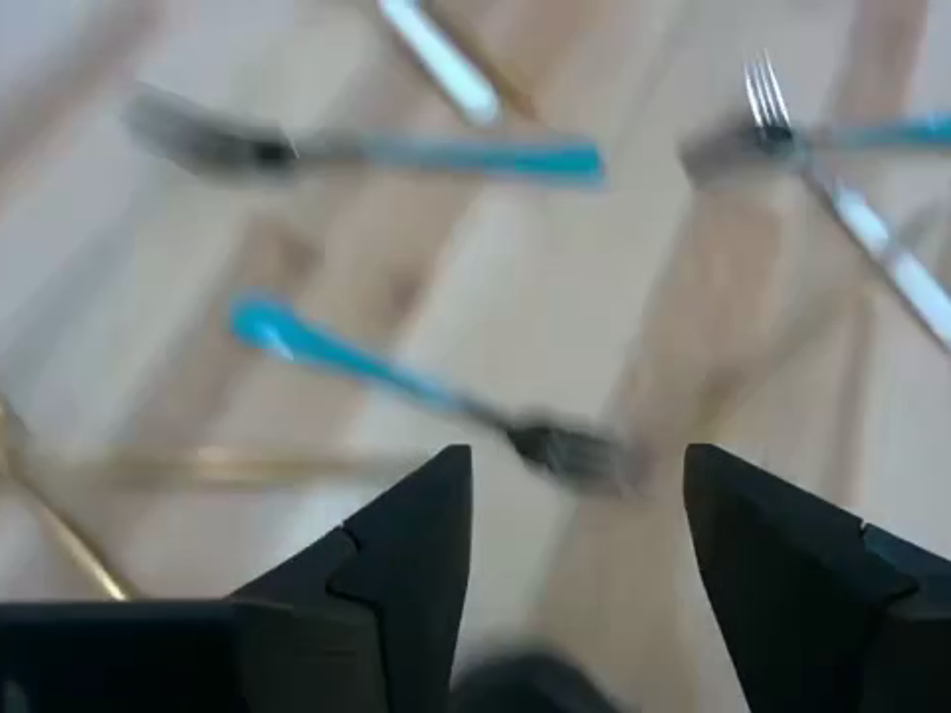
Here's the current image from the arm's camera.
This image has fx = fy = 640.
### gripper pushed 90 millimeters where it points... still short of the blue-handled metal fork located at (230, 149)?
Yes

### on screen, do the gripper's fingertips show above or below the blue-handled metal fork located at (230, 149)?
Below

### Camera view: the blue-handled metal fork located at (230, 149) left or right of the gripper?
left

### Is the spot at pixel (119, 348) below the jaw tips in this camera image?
No

